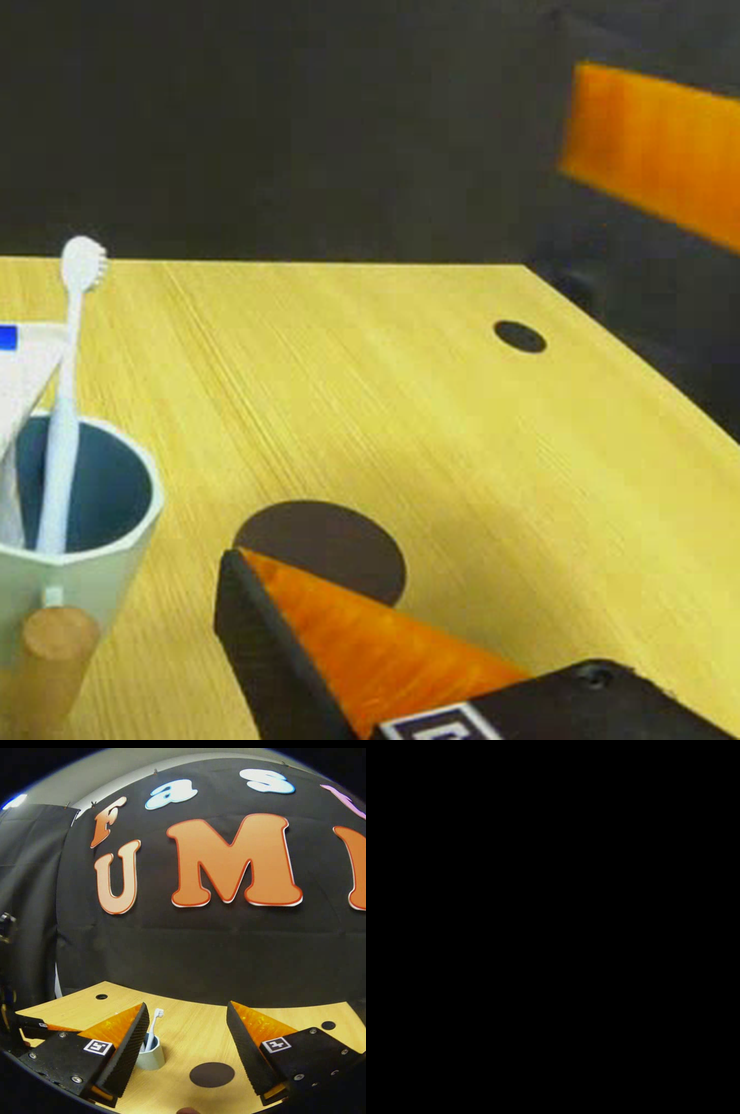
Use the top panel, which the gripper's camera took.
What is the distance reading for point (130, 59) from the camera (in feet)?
1.434

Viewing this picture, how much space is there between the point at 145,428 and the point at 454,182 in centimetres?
42.2

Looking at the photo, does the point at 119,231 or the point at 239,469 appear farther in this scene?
the point at 119,231

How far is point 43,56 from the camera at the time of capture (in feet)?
1.314

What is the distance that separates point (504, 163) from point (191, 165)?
0.318 meters

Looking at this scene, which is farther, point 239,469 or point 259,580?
point 239,469

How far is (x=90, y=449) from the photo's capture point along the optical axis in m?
0.228

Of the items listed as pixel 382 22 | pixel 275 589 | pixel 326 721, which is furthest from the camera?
pixel 382 22

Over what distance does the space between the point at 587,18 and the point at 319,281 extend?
1.214ft

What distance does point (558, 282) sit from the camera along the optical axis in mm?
842

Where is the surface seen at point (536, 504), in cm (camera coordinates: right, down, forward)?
(11.6, 9.8, 44.4)

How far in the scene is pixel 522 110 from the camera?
615 mm

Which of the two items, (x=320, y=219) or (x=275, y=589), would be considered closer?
(x=275, y=589)

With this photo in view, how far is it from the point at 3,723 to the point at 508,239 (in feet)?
2.261

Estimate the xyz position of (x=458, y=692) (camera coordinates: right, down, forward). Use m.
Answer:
(0.021, 0.059, 0.105)

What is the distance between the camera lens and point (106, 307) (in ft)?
1.571

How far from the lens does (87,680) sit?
0.247 meters

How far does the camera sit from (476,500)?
0.430m

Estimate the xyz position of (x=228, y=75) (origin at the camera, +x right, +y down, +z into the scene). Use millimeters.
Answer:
(-95, -254, 488)

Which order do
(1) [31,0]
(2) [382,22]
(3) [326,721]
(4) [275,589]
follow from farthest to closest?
(2) [382,22], (1) [31,0], (4) [275,589], (3) [326,721]

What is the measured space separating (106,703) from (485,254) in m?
0.633

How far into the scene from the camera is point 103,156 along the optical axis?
48.3 cm

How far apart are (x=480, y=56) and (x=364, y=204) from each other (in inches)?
7.54
